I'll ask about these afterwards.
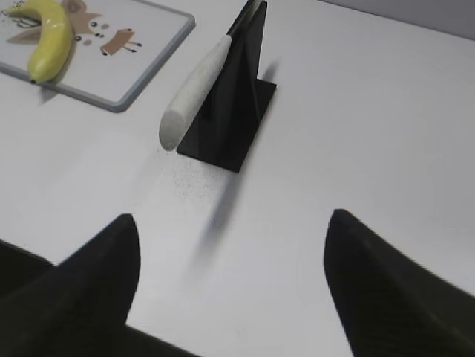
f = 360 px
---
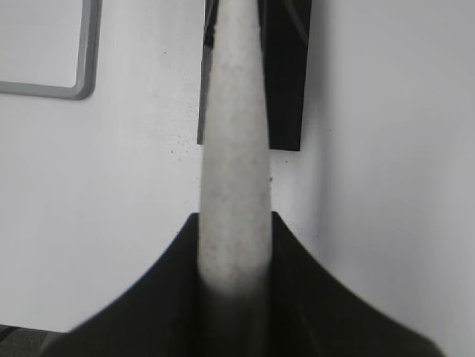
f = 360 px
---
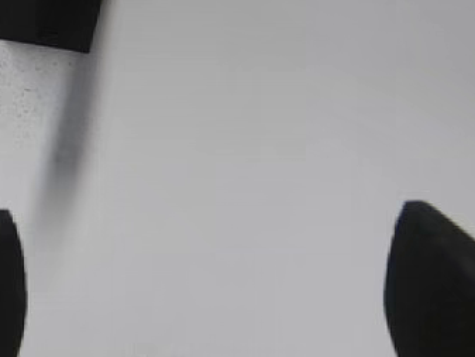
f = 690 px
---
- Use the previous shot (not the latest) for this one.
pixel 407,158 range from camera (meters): 0.268
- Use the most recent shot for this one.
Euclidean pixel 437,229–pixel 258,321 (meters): 0.237
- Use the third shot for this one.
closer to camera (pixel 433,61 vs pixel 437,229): pixel 437,229
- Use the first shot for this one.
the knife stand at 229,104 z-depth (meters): 0.389
